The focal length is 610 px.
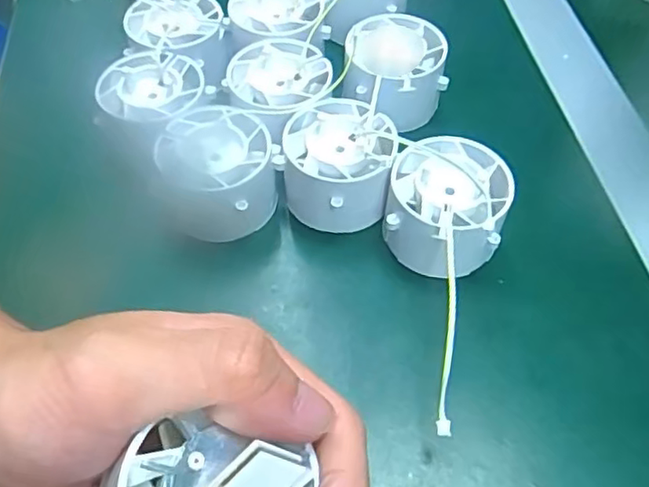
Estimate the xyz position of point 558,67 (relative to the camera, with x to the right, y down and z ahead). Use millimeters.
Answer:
(131, -98, 343)

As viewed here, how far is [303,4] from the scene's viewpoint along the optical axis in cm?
32.0

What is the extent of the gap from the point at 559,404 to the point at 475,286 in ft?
0.191

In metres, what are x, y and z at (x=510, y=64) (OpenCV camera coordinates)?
(0.107, -0.102, 0.351)

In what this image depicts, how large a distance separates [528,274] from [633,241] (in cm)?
5.0

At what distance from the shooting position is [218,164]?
264mm

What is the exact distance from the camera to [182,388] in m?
0.138

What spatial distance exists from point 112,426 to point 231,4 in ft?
0.797

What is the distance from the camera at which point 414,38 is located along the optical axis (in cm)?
30.3

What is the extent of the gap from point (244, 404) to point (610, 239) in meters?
0.200

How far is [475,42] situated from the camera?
1.200 ft

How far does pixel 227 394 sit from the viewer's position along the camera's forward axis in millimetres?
140

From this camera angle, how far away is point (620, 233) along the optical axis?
0.273m

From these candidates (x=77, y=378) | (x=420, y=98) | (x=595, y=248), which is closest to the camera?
(x=77, y=378)

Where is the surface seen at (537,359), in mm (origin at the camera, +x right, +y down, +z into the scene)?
(88, 48, 253)

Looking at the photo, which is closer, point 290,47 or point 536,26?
point 290,47

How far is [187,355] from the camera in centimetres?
13.9

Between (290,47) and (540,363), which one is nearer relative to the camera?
(540,363)

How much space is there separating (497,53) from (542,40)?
0.029 metres

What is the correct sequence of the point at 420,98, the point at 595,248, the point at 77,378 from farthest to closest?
the point at 420,98
the point at 595,248
the point at 77,378

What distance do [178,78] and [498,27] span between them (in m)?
0.195

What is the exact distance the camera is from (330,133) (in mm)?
269

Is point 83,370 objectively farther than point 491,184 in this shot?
No
